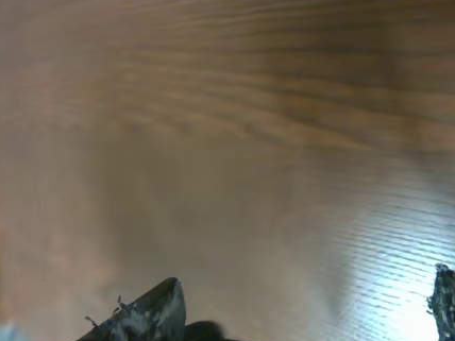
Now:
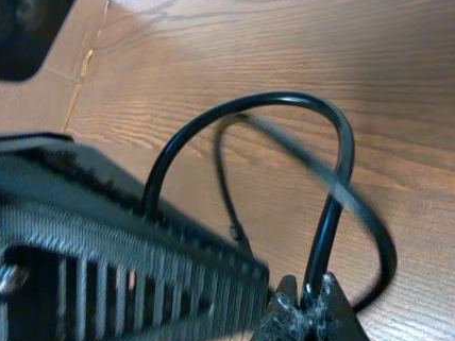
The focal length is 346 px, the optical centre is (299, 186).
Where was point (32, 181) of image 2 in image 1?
moved
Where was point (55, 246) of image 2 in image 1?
moved
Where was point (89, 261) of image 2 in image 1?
moved
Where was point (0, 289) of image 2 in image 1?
out of view
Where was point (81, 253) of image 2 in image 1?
moved
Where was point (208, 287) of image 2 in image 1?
moved
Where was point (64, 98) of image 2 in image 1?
out of view
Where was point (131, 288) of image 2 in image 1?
moved
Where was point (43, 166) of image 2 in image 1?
moved
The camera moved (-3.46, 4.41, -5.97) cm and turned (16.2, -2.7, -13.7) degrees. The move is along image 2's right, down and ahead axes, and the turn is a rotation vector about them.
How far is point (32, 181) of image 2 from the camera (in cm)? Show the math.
In image 1: it moved, so can't triangulate
Depth ≈ 8.1 cm
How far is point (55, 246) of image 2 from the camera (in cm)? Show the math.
In image 1: it moved, so can't triangulate
Depth ≈ 7.5 cm
